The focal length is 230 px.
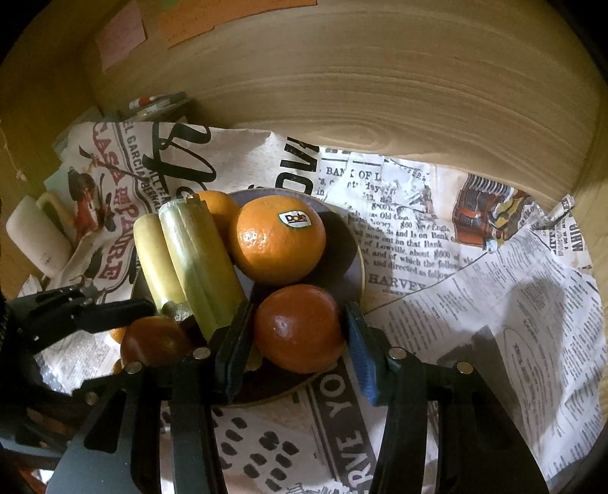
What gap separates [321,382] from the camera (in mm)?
130

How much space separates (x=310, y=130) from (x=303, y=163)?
41 millimetres

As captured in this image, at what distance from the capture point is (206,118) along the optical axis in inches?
10.52

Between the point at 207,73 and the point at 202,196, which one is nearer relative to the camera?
the point at 202,196

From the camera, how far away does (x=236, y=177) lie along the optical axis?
0.251 m

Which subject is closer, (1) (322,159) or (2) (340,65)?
(2) (340,65)

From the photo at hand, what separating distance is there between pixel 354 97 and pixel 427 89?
7.4cm

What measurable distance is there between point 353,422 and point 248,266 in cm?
11.8

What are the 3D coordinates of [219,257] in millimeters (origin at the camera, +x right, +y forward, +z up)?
(-45, 131, -3)

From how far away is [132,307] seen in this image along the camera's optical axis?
11.8cm

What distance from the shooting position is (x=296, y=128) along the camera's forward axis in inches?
9.60

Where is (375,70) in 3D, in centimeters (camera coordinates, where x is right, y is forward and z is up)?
(7.3, 16.0, 16.8)

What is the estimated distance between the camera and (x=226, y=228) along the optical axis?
165mm

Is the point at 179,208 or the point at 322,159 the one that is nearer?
the point at 179,208

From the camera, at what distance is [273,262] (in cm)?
13.9

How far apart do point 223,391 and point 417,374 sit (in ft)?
0.206

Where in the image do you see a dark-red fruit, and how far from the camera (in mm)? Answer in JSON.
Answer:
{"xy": [298, 329], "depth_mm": 94}

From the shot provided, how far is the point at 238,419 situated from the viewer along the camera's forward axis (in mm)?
117
